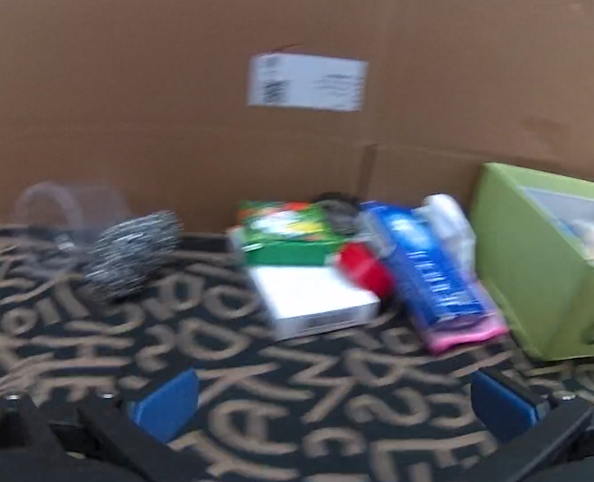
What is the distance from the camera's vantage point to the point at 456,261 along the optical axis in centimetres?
30.8

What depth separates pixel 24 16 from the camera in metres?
0.24

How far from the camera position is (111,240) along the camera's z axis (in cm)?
25.7

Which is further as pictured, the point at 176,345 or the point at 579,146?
the point at 579,146

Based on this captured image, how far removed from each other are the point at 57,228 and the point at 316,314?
0.20 meters

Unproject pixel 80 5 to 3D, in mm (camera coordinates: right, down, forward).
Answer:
(-160, -172, 248)

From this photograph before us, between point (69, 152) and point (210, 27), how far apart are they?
14.6 cm

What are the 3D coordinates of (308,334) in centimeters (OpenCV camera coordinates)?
(0.7, 5.8, 26.1)

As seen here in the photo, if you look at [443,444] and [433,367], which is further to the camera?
[433,367]

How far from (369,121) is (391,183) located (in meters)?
0.06

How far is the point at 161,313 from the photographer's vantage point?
26.1 cm

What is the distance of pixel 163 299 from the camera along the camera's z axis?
0.27 m

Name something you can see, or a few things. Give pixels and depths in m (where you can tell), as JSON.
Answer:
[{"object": "green packet", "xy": [289, 232], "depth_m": 0.297}, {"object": "long blue packet", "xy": [438, 275], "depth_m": 0.280}, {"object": "white box", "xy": [315, 301], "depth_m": 0.263}, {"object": "shiny wire scrubber", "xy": [133, 252]}]

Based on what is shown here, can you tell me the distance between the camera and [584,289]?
8.84 inches

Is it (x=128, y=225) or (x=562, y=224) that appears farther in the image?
(x=562, y=224)

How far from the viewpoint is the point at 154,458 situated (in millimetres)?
68

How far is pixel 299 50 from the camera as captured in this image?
291 millimetres

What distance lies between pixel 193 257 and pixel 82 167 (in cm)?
11.9
